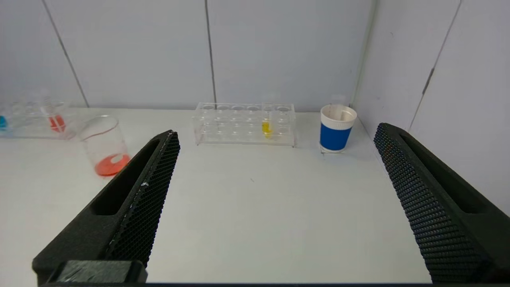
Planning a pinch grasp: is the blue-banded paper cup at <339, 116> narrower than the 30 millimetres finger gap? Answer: No.
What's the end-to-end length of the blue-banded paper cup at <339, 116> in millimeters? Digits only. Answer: 109
